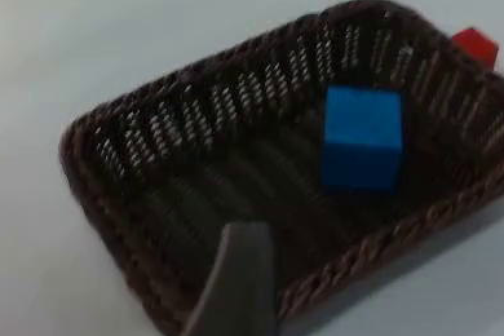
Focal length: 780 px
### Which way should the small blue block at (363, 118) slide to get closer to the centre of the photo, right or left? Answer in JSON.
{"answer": "left"}

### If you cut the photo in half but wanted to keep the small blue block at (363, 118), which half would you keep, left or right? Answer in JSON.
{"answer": "right"}

